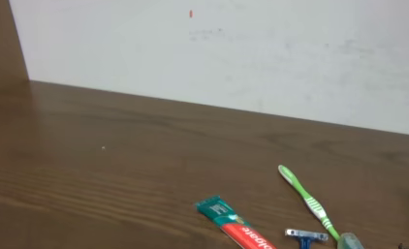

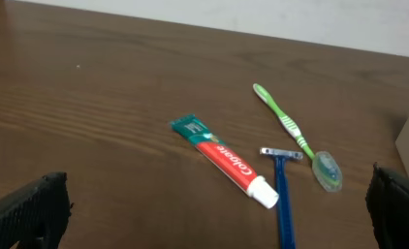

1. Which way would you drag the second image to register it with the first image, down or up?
down
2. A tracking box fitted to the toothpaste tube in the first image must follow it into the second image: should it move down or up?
up
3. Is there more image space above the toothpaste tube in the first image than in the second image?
yes
